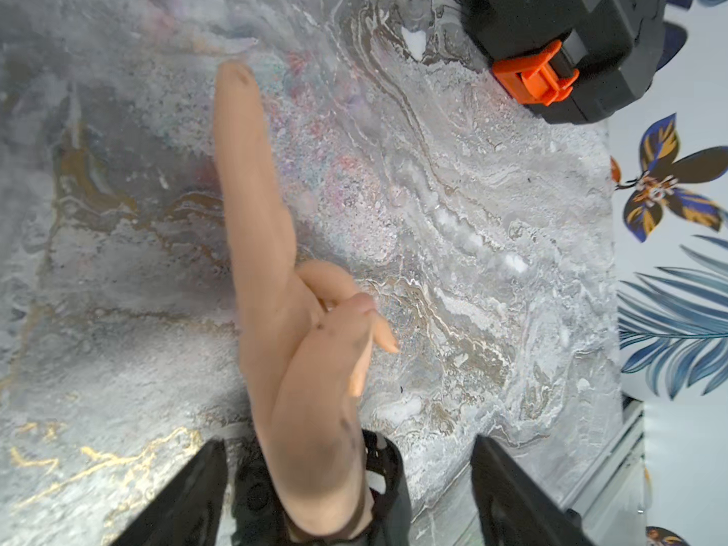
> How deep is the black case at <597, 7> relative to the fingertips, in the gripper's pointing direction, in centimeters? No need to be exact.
The approach depth from the fingertips to the black case at <597, 7> is about 20 cm.
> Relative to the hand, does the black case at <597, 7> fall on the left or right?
Relative to the end effector, the black case at <597, 7> falls on the right.
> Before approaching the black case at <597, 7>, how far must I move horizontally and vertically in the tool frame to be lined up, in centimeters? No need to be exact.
To center the black case at <597, 7> on the tool axis, the gripper moves 15 cm right and 13 cm up.
